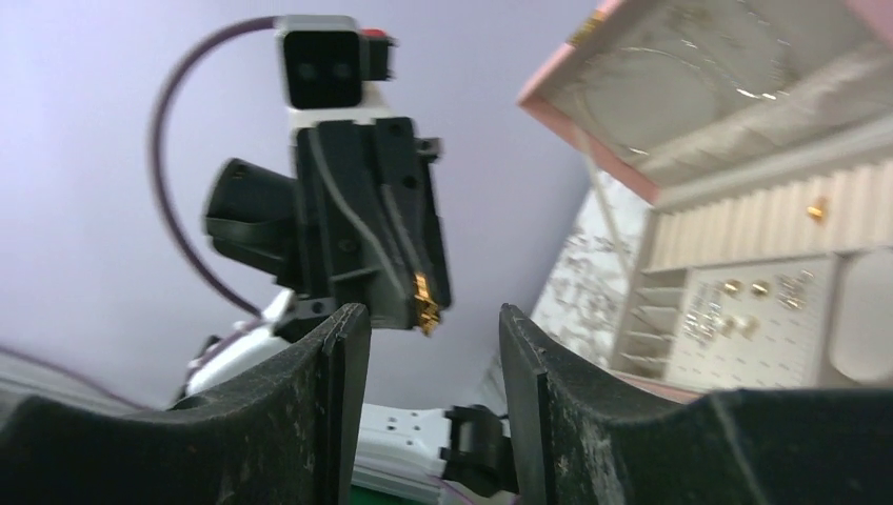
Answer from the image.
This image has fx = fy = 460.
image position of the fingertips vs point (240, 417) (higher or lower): Higher.
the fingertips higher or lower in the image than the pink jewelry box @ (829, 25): Lower.
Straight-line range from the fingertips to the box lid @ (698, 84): 28.4 cm.
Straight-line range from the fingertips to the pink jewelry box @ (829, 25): 27.0 cm.
